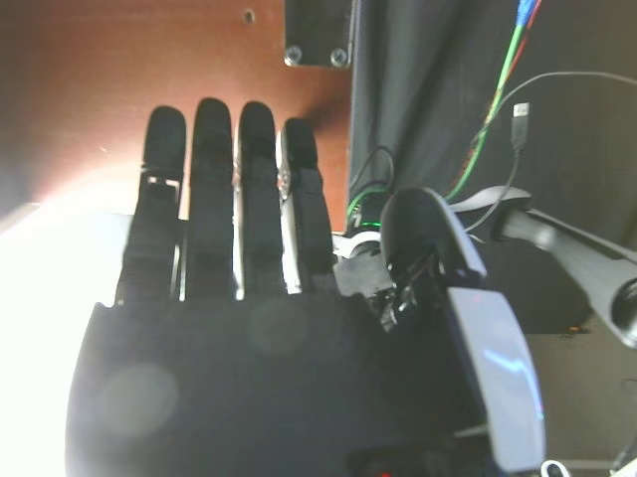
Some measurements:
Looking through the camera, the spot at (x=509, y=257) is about 92.8 centimeters away.
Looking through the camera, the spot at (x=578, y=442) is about 162.5 centimeters away.
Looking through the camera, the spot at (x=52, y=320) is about 44.4 centimeters away.
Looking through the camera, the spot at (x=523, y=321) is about 108.2 centimeters away.
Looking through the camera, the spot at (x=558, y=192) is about 83.5 centimeters away.
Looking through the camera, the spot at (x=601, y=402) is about 153.9 centimeters away.
